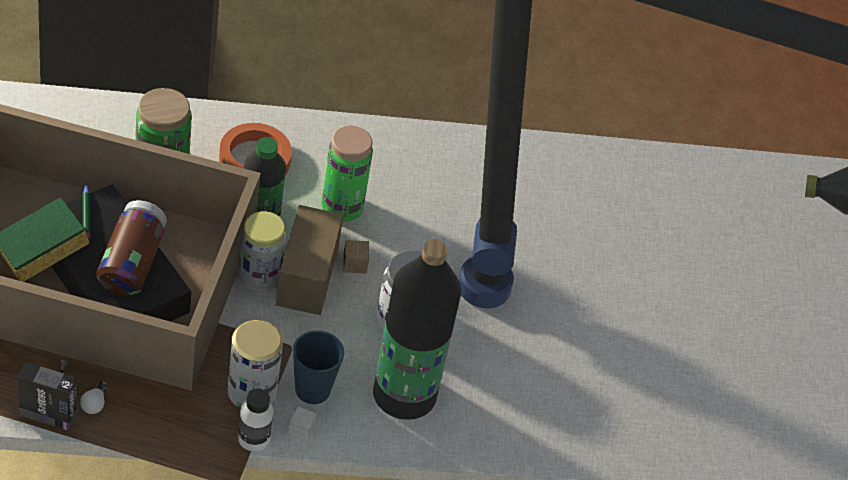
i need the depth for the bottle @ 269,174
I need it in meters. The depth is 2.78 metres.
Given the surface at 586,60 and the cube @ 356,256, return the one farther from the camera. It would be the surface at 586,60.
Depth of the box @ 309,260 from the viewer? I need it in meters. Looks like 2.72 metres.
